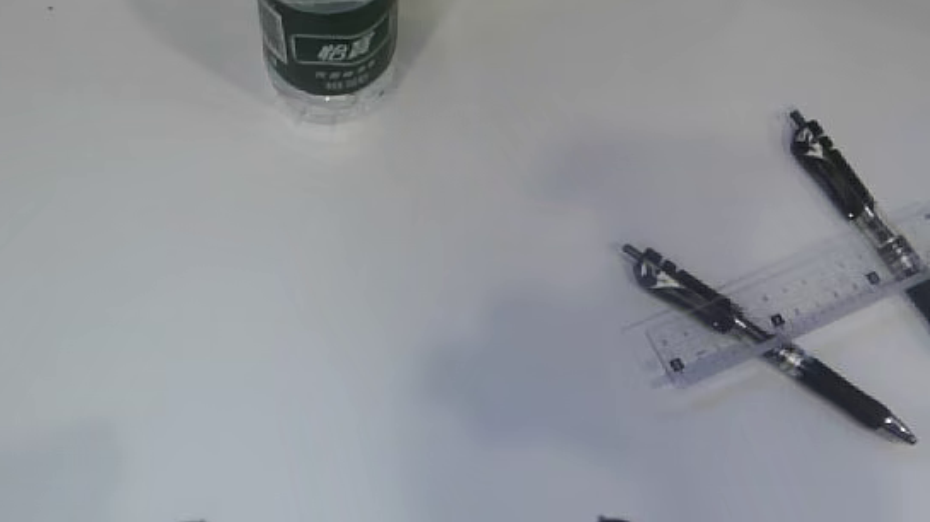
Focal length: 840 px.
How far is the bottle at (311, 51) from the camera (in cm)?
35.4
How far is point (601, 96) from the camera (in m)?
0.407
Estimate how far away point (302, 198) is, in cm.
38.5
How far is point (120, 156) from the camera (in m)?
0.387
